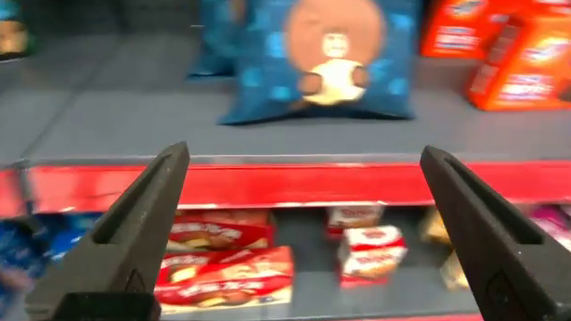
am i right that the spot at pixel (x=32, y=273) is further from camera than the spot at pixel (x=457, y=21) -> Yep
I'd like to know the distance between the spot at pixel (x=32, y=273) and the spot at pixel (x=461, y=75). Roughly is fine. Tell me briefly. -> Best guess: 0.76 meters.
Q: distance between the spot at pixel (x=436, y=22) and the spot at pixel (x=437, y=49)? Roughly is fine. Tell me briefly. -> Somewhere around 0.04 meters.
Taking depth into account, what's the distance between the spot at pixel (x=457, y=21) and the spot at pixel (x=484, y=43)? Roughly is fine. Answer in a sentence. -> My estimate is 0.06 meters.
